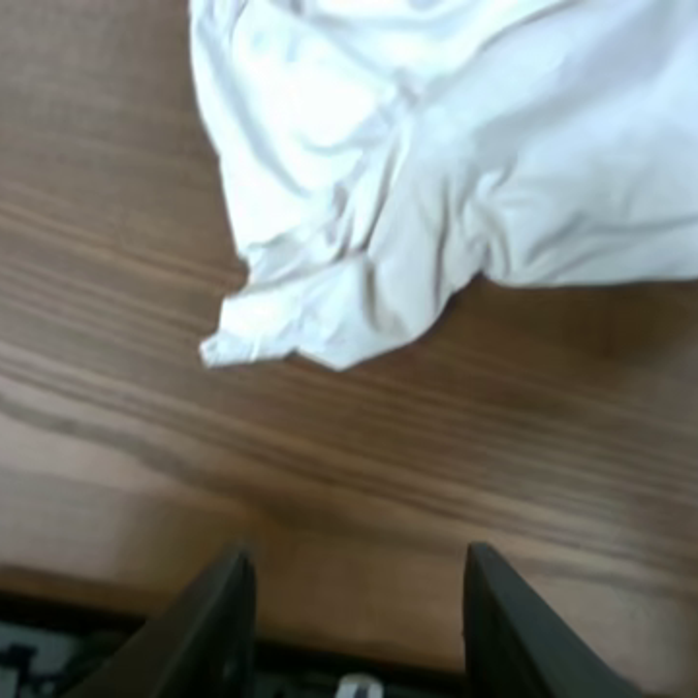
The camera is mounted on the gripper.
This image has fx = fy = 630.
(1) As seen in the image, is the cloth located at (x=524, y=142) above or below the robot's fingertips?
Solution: In the image, the cloth located at (x=524, y=142) is above the robot's fingertips.
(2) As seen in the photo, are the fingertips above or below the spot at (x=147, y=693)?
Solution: In the photo, the fingertips are above the spot at (x=147, y=693).
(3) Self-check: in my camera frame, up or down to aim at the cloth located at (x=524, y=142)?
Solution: Nudge it up.
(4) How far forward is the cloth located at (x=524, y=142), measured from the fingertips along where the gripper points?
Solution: It's 245 millimeters.
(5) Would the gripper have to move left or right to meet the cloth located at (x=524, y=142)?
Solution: Hmm, right.
